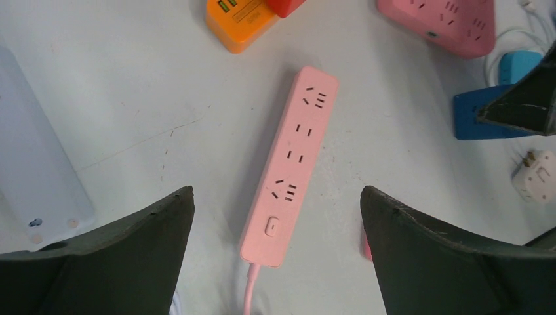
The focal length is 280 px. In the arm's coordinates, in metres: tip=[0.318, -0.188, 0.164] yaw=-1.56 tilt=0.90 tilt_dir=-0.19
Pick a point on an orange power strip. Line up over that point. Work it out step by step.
Orange power strip: pixel (240, 19)
Where the gripper would land: (244, 176)
Gap right in the image: about -0.007 m
Gap up in the image: about 0.150 m
Image right, in the arm's axes = (cos(yaw), sin(yaw)) = (cos(-1.56), sin(-1.56)) = (0.011, -1.000)
Image up, in the arm's axes = (-sin(yaw), cos(yaw)) = (1.000, 0.011)
Move = gap right * image right + gap up * image up = -0.007 * (0.011, -1.000) + 0.150 * (1.000, 0.011) = (0.150, 0.009) m
New position = tip + move = (0.318, -0.188) + (0.150, 0.009) = (0.468, -0.179) m
Length of the move = sqrt(0.150^2 + 0.009^2) = 0.150 m
Lined up before moving (within 0.02 m)? 0.150 >= 0.02, so no
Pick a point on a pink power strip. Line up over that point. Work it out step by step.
Pink power strip: pixel (307, 111)
Where the gripper would land: (244, 176)
Gap right in the image: about 0.061 m
Gap up in the image: about 0.065 m
Image right, in the arm's axes = (cos(yaw), sin(yaw)) = (cos(-1.56), sin(-1.56)) = (0.011, -1.000)
Image up, in the arm's axes = (-sin(yaw), cos(yaw)) = (1.000, 0.011)
Move = gap right * image right + gap up * image up = 0.061 * (0.011, -1.000) + 0.065 * (1.000, 0.011) = (0.066, -0.060) m
New position = tip + move = (0.318, -0.188) + (0.066, -0.060) = (0.384, -0.248) m
Length of the move = sqrt(0.066^2 + (-0.060)^2) = 0.089 m
Lined up before moving (within 0.02 m)? 0.089 >= 0.02, so no
